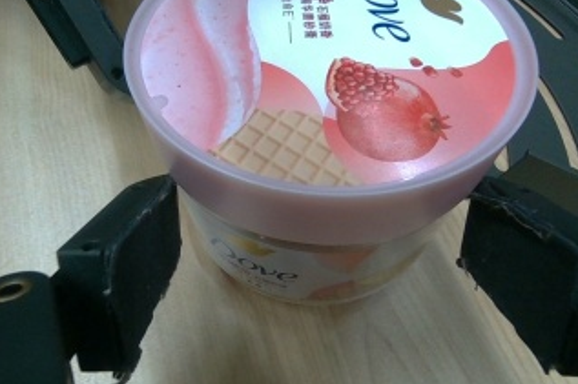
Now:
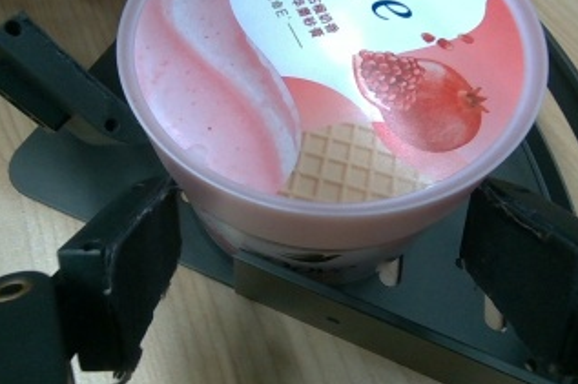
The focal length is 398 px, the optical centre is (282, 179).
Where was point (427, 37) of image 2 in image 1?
moved
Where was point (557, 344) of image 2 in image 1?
on the gripper
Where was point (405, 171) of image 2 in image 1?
moved
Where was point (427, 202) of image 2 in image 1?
moved
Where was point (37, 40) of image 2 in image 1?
moved
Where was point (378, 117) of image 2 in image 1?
moved
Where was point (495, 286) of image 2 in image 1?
on the gripper
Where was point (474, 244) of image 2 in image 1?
on the gripper
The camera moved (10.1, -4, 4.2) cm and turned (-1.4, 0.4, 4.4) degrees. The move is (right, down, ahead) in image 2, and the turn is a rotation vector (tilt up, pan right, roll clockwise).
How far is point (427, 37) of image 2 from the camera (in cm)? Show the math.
Match in image 1: it moved, so can't triangulate
Estimated depth ≈ 7.7 cm
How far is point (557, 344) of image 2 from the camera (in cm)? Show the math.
Match in image 1: it moves with the camera, so can't triangulate
Estimated depth ≈ 6.7 cm
